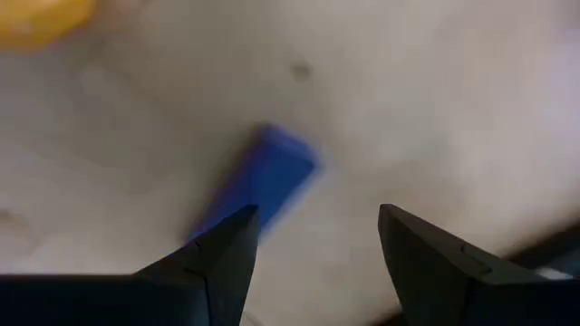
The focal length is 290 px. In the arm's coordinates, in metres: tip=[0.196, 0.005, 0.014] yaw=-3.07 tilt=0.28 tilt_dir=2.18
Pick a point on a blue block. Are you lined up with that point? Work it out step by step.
Blue block: at (258, 181)
Going straight down, the gripper lands at: (309, 178)
Gap right in the picture ~ -0.021 m
Gap up in the picture ~ 0.002 m
Picture right, in the arm's axes = (cos(yaw), sin(yaw)) = (cos(-3.07), sin(-3.07)) = (-0.997, -0.072)
Picture up, in the arm's axes = (-sin(yaw), cos(yaw)) = (0.072, -0.997)
Move = gap right * picture right + gap up * picture up = -0.021 * (-0.997, -0.072) + 0.002 * (0.072, -0.997) = (0.021, 0.000) m
Goal = tip + move = (0.196, 0.005) + (0.021, 0.000) = (0.217, 0.005) m
Length of the move = sqrt(0.021**2 + 0.000**2) = 0.021 m
Lined up (within 0.02 m)? 0.021 >= 0.02, so no
